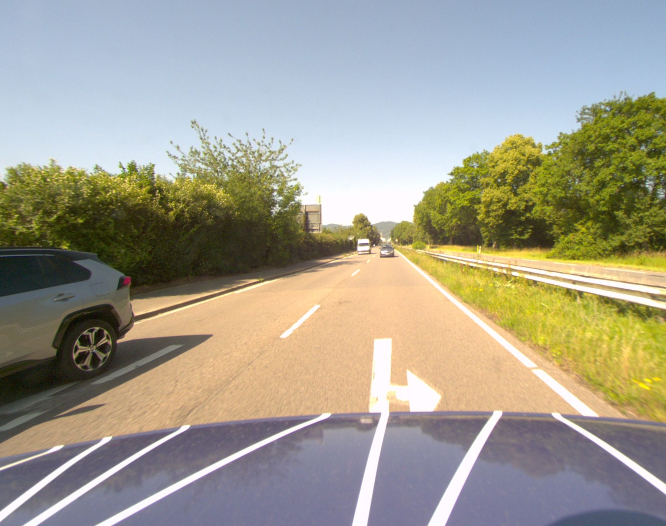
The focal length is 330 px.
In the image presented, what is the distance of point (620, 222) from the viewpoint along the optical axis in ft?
72.2

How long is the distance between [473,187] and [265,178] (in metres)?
36.2

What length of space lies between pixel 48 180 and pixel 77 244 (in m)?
1.88

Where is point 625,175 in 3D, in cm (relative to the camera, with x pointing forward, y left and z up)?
(1912, -1963, 582)

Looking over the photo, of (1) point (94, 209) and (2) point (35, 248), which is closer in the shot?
(2) point (35, 248)

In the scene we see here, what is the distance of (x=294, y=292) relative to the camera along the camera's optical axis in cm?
1302

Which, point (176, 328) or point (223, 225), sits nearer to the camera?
point (176, 328)

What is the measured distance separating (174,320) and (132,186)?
6.25m

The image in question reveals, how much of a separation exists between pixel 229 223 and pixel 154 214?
4.58 m

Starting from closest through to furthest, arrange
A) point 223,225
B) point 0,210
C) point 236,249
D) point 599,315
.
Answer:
1. point 599,315
2. point 0,210
3. point 223,225
4. point 236,249

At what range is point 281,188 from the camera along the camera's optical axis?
76.3 ft

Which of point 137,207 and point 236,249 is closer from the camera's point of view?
point 137,207

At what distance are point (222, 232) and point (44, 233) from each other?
24.5ft

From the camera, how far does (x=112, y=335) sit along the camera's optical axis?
17.1 feet

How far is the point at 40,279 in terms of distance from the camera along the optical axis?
5297 millimetres

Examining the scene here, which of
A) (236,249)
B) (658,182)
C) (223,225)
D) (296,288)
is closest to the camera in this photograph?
(296,288)

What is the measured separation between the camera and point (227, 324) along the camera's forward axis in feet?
27.2

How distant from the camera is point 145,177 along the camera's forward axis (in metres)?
14.8

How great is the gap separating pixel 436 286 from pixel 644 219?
58.4ft

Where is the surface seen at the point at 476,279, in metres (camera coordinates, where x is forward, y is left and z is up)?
(12.31, -5.68, -0.65)

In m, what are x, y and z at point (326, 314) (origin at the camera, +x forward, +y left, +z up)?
(8.37, 0.08, -1.26)

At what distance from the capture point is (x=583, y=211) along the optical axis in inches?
963

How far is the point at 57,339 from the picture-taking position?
4.42 metres
